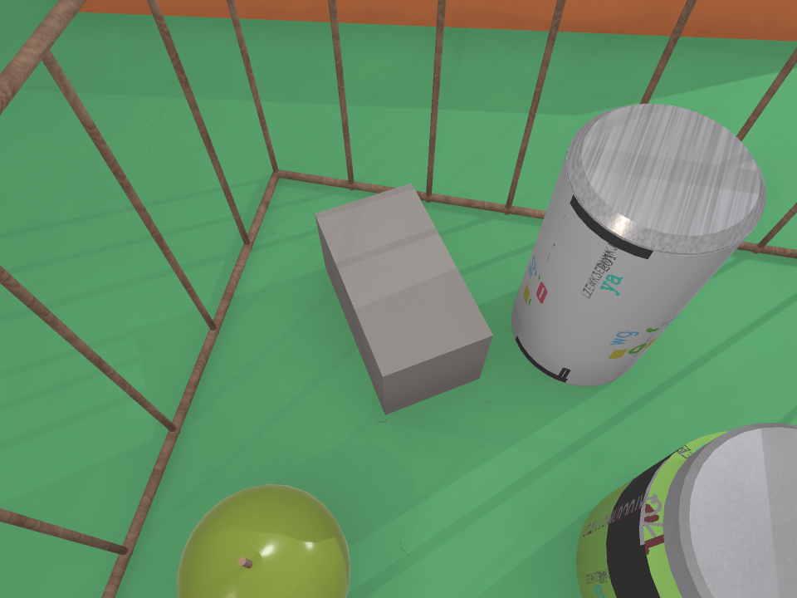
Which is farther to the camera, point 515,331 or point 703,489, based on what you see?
point 515,331

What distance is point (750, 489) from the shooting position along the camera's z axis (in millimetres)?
162

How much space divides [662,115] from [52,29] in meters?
0.19

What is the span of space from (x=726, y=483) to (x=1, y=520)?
206mm

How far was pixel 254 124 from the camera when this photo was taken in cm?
37.4

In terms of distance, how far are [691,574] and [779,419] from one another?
0.535 feet

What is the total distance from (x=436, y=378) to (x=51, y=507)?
0.18m

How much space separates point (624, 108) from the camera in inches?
8.19

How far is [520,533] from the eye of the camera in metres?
0.25

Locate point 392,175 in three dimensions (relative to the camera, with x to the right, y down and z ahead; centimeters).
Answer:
(-0.4, -7.4, 35.2)

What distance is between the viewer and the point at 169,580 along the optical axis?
244 millimetres

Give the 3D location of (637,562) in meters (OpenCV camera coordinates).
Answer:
(0.073, 0.081, 0.179)

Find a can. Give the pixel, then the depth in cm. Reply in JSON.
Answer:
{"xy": [632, 237], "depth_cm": 18.4}

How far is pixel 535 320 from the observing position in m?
0.26

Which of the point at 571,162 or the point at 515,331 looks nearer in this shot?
the point at 571,162

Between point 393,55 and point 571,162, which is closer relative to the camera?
point 571,162

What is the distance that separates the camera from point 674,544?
0.526 feet

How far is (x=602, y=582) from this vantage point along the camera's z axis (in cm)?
21.0
